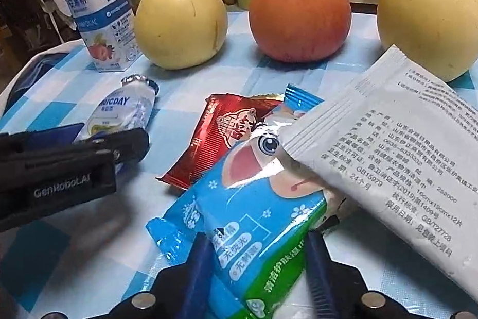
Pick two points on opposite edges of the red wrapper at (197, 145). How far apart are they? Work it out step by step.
Real span ≈ 6.0 cm
Edges: (162, 181), (246, 98)
Span in pixels = √((246 - 162)² + (181 - 98)²) = 118 px
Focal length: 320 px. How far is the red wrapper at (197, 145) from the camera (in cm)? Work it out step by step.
Depth = focal length × real span / span in pixels = 320 × 6.0 / 118 = 16.3 cm
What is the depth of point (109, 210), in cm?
17.0
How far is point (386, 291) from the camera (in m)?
0.113
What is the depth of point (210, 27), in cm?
22.5
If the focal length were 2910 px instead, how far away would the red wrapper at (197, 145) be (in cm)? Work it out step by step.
Depth = focal length × real span / span in pixels = 2910 × 6.0 / 118 = 148.0 cm
